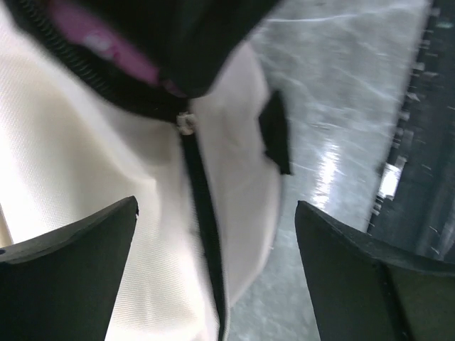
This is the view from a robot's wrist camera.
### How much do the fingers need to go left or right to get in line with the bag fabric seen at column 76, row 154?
left by 8.0cm

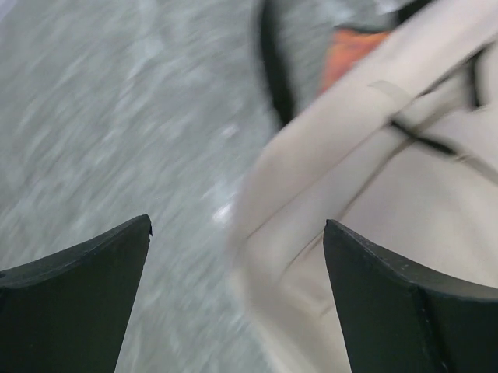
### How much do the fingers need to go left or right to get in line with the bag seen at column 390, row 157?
right by 10.9cm

